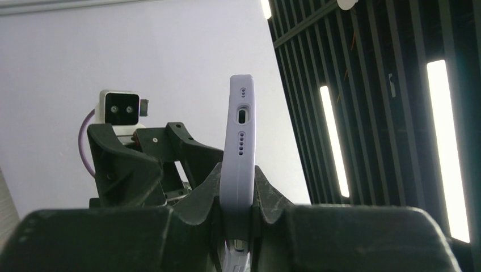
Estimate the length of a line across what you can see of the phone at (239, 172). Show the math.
Real size ≈ 1.3 cm
Edge pixels: (220, 172), (253, 173)
Apparent size = sqrt((253 - 220)^2 + (173 - 172)^2) = 33 px
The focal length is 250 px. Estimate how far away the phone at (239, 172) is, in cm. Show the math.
Distance = focal length * real size / apparent size = 250 * 1.3 / 33 = 9.8 cm
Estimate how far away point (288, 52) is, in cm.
287.5
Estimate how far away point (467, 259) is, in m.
1.579
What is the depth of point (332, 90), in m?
2.392
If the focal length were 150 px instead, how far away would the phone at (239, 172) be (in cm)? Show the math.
Distance = focal length * real size / apparent size = 150 * 1.3 / 33 = 5.9 cm
